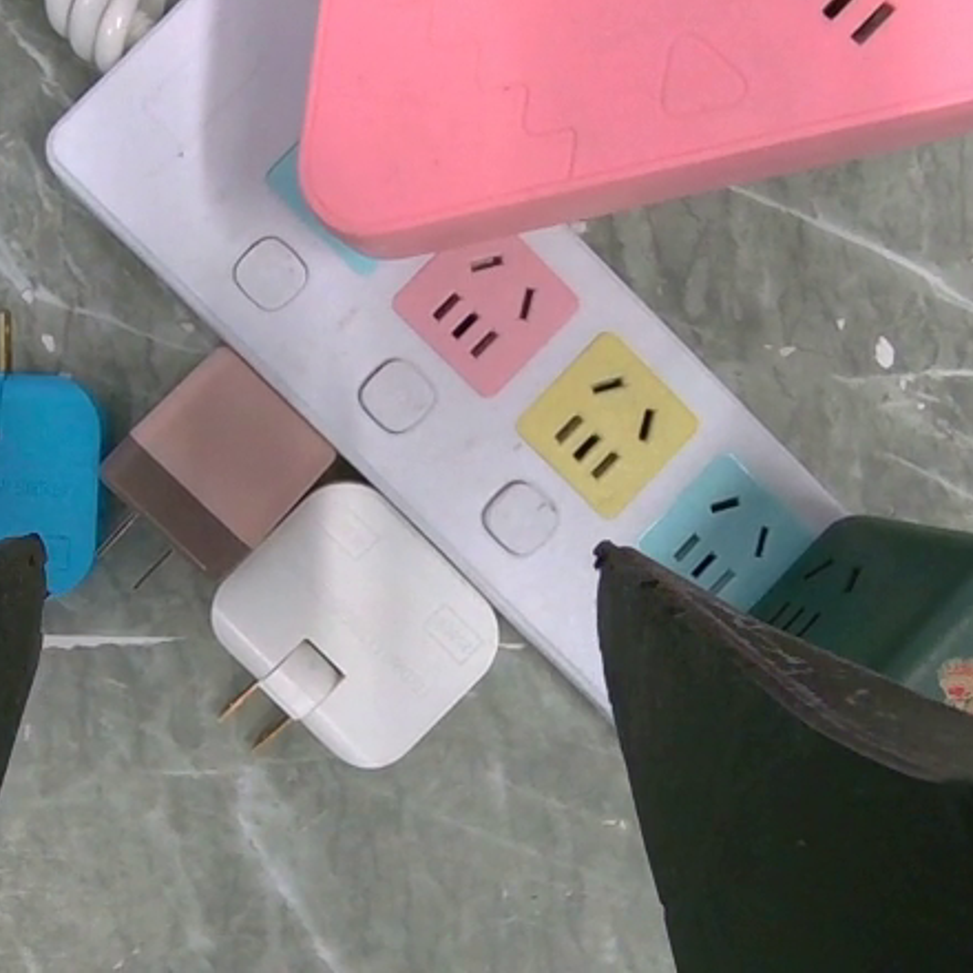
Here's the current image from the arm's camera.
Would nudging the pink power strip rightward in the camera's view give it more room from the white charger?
Yes.
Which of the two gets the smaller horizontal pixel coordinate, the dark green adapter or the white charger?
The white charger.
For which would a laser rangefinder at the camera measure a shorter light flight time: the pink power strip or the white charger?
The pink power strip.
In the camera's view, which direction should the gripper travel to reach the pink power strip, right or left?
Right.
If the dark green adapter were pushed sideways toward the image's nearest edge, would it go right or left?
Right.
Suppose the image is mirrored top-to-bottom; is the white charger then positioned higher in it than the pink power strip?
Yes.
